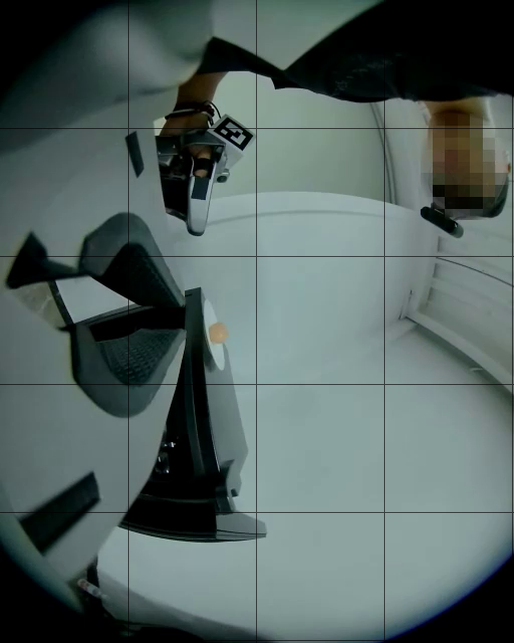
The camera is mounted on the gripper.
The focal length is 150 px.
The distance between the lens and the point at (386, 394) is 0.694 metres.
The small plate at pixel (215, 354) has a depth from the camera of 0.285 metres.
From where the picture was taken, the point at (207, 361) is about 0.251 metres away.
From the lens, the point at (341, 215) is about 0.675 metres away.
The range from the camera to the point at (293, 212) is 0.632 metres.
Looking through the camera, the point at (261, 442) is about 0.625 metres away.
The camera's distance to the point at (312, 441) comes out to 0.589 metres.
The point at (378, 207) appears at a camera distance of 0.673 metres.
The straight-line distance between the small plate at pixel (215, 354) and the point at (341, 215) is 0.934 metres.
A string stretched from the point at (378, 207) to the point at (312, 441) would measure 1.398 metres.
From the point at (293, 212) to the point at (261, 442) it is 1.127 metres.
